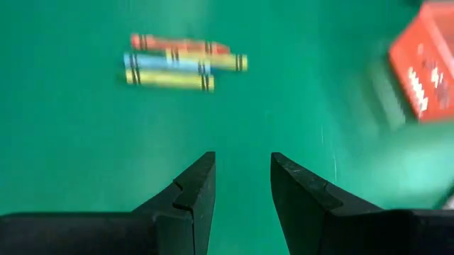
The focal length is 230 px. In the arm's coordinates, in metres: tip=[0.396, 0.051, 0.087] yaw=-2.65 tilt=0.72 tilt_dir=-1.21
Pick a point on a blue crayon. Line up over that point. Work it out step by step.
Blue crayon: at (140, 61)
Where the gripper would land: (226, 185)
Error right in the image: about -0.080 m
Error up in the image: about 0.105 m
Image right, in the arm's axes = (cos(yaw), sin(yaw)) = (cos(-2.65), sin(-2.65)) = (-0.882, -0.472)
Image up, in the arm's axes = (-sin(yaw), cos(yaw)) = (0.472, -0.882)
Move = error right * image right + error up * image up = -0.080 * (-0.882, -0.472) + 0.105 * (0.472, -0.882) = (0.120, -0.055) m
New position = tip + move = (0.396, 0.051) + (0.120, -0.055) = (0.516, -0.004) m
Distance to move = sqrt(0.120^2 + (-0.055)^2) = 0.132 m
Lined up already (within 0.02 m)? 0.132 >= 0.02, so no
